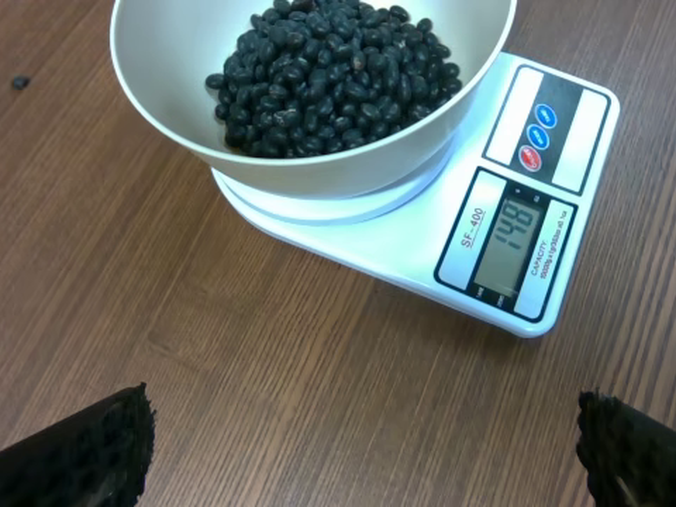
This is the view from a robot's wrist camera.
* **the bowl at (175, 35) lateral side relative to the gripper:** left
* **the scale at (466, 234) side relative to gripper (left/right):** right
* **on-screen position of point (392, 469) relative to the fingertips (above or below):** below
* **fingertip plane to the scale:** 14.1 cm
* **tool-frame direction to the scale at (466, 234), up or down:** down
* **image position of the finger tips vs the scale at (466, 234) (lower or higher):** lower
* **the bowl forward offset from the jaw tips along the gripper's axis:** 17.6 cm
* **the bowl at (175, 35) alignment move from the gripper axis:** 9.8 cm left, 7.1 cm up
